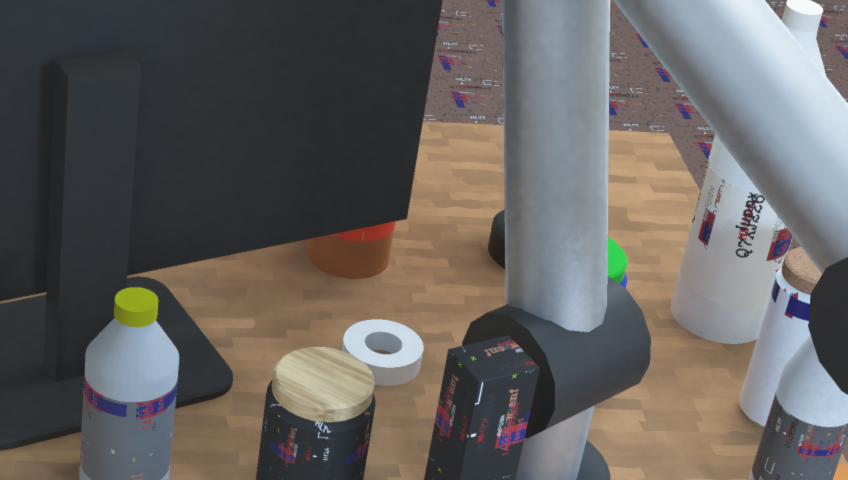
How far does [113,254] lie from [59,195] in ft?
0.23

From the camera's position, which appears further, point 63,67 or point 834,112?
point 63,67

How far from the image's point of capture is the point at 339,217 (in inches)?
59.18

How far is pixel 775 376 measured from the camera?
4.803 feet

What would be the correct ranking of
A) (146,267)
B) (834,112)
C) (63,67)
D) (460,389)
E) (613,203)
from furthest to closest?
(613,203) → (146,267) → (63,67) → (460,389) → (834,112)

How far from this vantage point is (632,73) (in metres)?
3.80

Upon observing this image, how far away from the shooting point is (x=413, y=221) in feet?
5.56

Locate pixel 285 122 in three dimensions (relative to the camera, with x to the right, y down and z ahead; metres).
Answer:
(-0.110, -0.093, 1.417)

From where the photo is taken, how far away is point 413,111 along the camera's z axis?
148.4 cm

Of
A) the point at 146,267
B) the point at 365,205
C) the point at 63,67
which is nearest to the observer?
the point at 63,67

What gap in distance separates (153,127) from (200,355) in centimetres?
20.7

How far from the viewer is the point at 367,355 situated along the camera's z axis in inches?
57.92

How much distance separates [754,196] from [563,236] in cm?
33.9

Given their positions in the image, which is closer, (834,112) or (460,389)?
(834,112)

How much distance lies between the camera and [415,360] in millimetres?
1475

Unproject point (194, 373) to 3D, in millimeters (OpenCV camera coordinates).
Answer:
(-184, 107, 1433)

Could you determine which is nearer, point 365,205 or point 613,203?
point 365,205

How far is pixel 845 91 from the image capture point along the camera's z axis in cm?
388.0

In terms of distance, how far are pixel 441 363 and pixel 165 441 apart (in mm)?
297

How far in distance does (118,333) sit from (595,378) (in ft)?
1.10

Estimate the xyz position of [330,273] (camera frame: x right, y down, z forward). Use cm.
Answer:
(-8.3, 3.0, 159.7)

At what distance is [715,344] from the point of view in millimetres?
1592

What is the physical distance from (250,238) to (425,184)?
0.33 m
